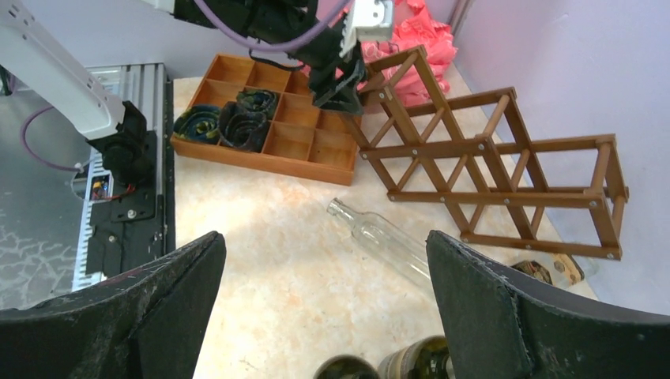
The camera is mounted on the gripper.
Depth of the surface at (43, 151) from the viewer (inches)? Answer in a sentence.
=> The surface at (43, 151) lies at roughly 25.0 in from the camera.
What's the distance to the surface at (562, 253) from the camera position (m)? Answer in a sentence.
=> The surface at (562, 253) has a depth from the camera of 0.514 m.
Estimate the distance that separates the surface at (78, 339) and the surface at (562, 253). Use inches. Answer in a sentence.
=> Measured in 3D, the distance from the surface at (78, 339) to the surface at (562, 253) is 23.7 in.
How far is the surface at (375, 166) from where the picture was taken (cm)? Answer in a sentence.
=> In camera coordinates, the surface at (375, 166) has a depth of 62.4 cm.
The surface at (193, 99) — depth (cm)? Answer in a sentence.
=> The surface at (193, 99) has a depth from the camera of 68.3 cm.
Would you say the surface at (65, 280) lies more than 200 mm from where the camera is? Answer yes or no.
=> Yes
